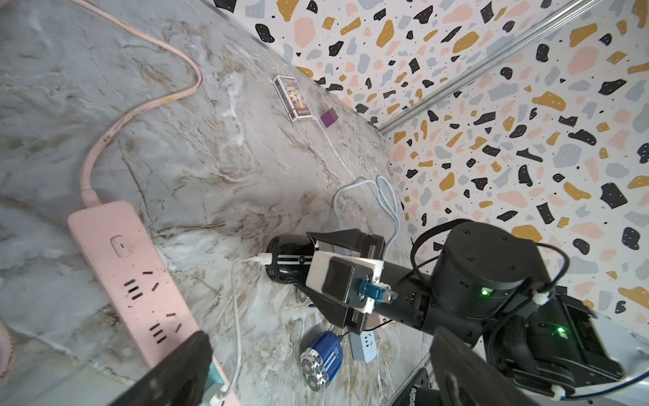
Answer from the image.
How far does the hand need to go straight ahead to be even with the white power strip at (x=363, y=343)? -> about 19.4 centimeters
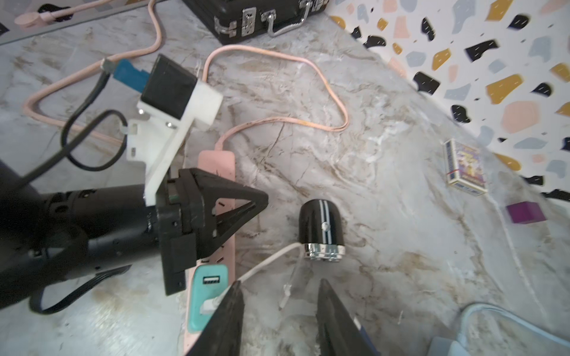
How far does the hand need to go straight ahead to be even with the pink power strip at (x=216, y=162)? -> about 16.3 centimeters
